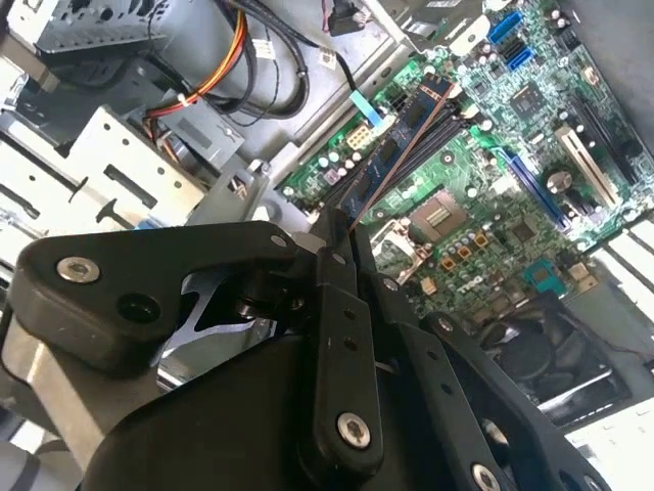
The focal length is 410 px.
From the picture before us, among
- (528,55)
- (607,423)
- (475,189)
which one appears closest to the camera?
(607,423)

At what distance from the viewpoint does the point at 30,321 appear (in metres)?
0.065

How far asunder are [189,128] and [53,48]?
0.109 meters

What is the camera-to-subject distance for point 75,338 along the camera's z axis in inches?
2.51

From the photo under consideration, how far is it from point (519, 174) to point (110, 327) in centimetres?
34.2

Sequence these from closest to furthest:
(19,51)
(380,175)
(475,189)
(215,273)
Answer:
(215,273)
(380,175)
(19,51)
(475,189)

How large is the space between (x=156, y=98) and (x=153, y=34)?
0.148 feet

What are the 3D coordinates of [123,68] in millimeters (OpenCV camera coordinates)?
(-119, -104, 235)

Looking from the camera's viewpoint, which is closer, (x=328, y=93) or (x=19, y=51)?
(x=19, y=51)

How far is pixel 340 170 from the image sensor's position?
1.101ft

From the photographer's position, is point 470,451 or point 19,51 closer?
point 470,451

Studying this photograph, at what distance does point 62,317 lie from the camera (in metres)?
0.063

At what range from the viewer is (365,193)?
0.153 m

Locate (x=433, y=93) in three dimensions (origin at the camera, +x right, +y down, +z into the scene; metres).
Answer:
(0.036, -0.051, 0.135)

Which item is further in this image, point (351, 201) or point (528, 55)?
point (528, 55)

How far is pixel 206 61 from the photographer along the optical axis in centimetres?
31.8

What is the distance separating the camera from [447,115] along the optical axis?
0.315 metres

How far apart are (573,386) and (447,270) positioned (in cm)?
14.8

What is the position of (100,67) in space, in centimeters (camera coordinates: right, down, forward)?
(-12.7, -10.0, 22.6)

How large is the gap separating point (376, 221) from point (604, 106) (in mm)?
202

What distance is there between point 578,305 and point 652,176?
12.6cm

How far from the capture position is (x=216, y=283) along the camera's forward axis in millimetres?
97

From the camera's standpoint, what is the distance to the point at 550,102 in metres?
0.315
